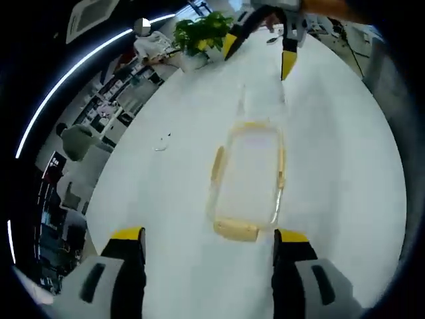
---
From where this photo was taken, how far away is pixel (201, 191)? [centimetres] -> 24.7 cm
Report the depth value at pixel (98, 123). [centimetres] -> 379.0 cm
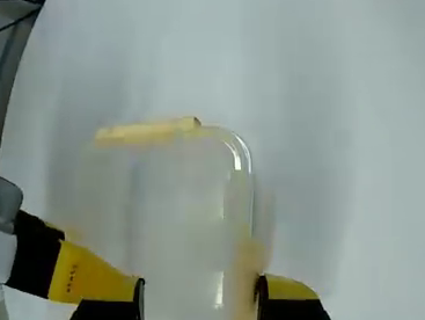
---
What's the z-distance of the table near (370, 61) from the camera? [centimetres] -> 17.8 cm
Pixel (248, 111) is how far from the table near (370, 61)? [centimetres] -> 13.0 cm
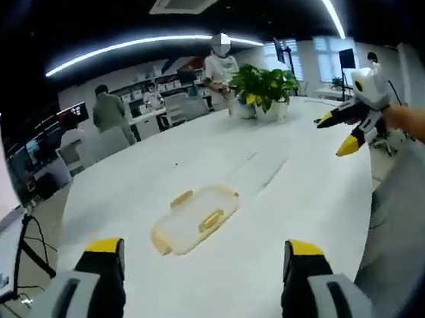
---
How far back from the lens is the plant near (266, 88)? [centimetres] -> 72.4 cm
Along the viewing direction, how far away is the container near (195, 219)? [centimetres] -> 31.4 cm
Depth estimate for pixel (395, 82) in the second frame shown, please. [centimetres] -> 17.1 cm
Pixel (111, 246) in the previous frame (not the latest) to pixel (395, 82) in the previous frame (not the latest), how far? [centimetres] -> 30.6 cm
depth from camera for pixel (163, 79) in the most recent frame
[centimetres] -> 548.9 cm
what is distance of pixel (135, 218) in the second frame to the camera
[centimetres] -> 20.3 cm
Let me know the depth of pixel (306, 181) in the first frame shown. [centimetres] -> 16.3 cm
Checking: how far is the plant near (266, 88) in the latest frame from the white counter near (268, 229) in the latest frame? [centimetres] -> 69.9 cm
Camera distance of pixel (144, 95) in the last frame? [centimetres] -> 483.1 cm
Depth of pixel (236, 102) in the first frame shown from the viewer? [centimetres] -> 33.2 cm
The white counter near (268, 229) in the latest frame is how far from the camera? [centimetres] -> 25.4 cm
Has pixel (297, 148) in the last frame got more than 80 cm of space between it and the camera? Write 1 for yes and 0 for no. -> 0
